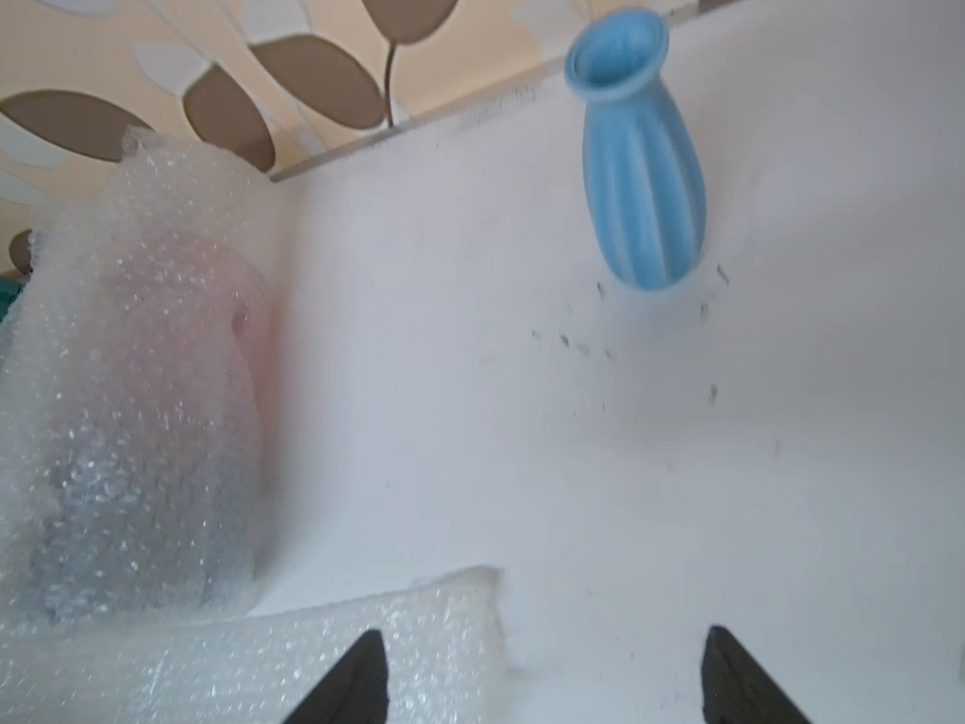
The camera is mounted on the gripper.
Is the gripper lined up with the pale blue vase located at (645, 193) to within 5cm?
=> No
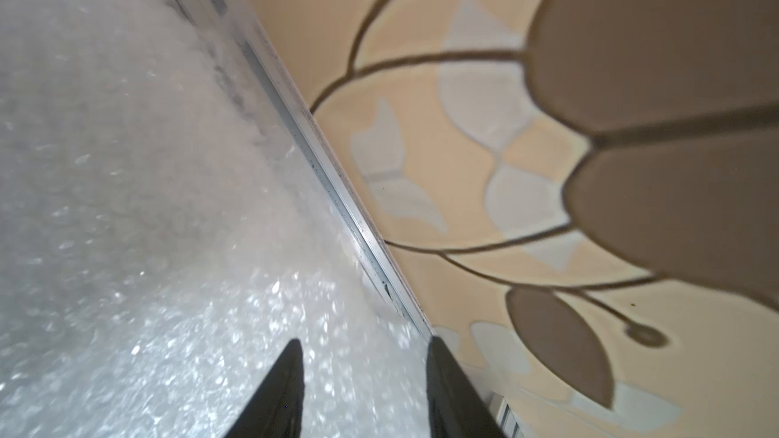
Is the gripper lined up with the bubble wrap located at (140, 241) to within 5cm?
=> No
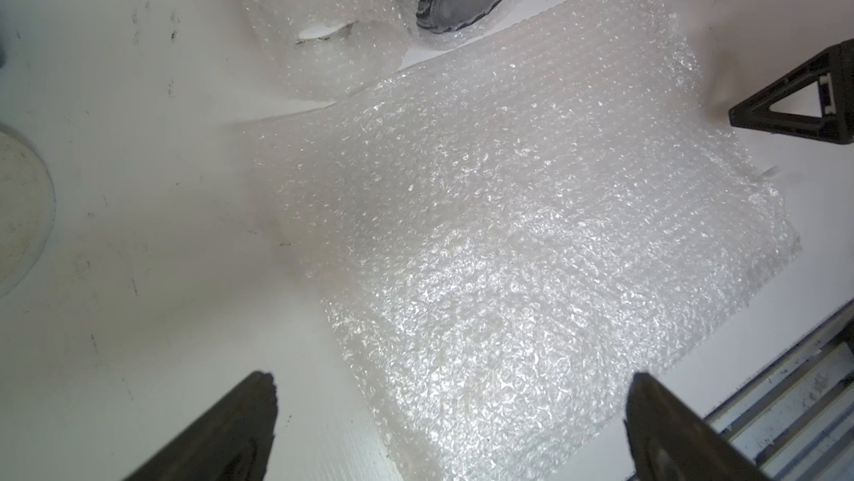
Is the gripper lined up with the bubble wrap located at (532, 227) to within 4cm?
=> No
